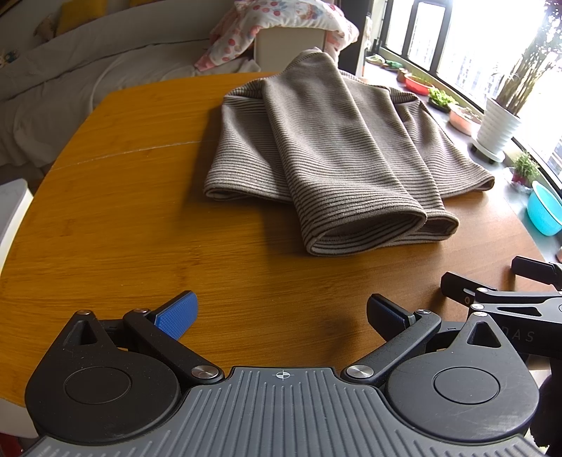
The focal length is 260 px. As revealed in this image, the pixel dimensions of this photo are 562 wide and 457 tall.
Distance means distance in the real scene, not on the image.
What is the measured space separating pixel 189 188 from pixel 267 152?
0.079 meters

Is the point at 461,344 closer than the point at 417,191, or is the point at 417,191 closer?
the point at 461,344

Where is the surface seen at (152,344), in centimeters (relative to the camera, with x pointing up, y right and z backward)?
(-3.5, -4.1, -7.2)

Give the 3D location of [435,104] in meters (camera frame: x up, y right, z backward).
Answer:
(1.218, 1.449, -1.941)

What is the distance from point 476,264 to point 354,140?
16.9cm

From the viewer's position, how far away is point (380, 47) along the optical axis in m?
2.912

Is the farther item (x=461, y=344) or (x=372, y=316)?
(x=372, y=316)

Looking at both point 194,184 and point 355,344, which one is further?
point 194,184

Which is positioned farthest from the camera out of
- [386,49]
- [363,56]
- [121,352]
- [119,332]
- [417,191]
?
[386,49]

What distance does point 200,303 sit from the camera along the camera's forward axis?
0.154 meters

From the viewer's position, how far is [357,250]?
0.181m

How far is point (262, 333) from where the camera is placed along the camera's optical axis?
0.146m

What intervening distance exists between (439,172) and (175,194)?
0.895ft

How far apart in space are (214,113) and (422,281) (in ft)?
1.013

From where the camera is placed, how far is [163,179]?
8.88 inches

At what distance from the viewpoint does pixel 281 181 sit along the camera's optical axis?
0.702ft

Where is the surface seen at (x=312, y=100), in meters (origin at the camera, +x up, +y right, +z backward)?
(0.165, 0.038, -0.294)

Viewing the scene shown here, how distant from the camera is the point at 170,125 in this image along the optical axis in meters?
0.293

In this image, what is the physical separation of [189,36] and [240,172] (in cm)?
140.1

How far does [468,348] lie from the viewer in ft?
0.199

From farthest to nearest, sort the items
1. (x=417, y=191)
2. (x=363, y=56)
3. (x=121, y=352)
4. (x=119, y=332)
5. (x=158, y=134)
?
1. (x=363, y=56)
2. (x=158, y=134)
3. (x=417, y=191)
4. (x=119, y=332)
5. (x=121, y=352)

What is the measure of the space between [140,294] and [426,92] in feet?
9.348

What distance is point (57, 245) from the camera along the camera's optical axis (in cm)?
16.7
